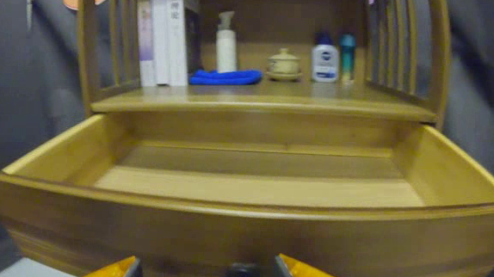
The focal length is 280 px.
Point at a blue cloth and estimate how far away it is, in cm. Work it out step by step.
Location: (244, 76)
Edge pixels: (189, 78), (261, 77)
Size in pixels = √((261 - 189)² + (78 - 77)²) = 72 px
Real size ≈ 15.3 cm
Distance = focal length × real size / size in pixels = 280 × 15.3 / 72 = 59.5 cm
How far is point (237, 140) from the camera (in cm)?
49.2
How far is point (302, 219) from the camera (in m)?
0.139
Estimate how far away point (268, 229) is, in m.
0.146
